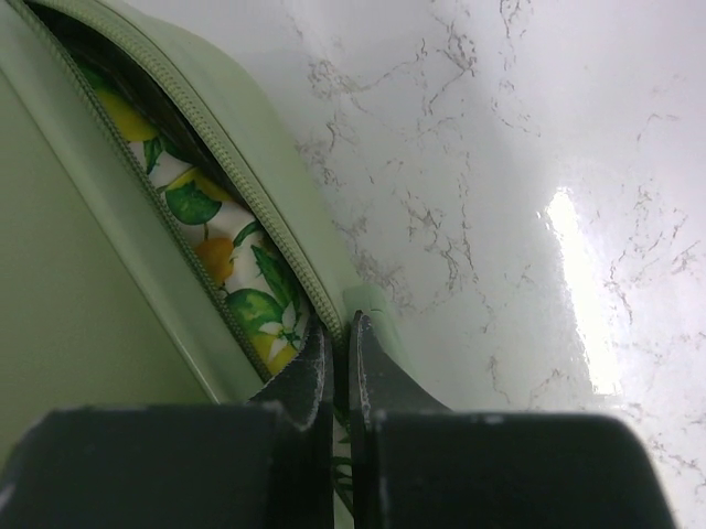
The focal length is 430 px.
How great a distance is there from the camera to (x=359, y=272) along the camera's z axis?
0.24 meters

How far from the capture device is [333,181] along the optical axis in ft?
0.76

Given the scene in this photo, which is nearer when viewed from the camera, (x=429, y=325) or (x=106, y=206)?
(x=106, y=206)

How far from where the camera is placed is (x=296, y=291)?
13.0 centimetres

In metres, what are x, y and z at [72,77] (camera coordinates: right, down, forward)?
(-0.070, -0.047, 0.107)

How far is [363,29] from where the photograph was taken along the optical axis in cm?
20.4

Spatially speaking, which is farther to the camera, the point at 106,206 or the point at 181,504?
the point at 106,206

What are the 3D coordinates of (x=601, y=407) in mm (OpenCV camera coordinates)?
(128, 72, 218)

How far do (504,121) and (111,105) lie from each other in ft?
0.52

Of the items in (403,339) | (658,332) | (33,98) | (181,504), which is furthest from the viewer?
(403,339)

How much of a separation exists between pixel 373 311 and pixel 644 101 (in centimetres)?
14.2

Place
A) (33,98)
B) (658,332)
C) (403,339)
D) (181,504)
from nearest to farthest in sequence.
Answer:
(181,504) → (33,98) → (658,332) → (403,339)

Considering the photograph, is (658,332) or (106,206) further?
(658,332)

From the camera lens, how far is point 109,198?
0.11 m

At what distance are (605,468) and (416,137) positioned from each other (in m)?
0.20

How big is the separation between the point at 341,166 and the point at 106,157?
134 millimetres

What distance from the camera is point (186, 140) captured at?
0.12 m

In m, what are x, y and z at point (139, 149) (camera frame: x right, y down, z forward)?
(-0.057, -0.032, 0.116)

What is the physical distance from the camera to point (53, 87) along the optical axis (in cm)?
10.5

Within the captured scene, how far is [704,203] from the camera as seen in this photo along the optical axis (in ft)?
0.58

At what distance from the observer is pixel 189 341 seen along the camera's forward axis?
11.6cm

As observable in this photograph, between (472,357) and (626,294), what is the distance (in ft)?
0.26
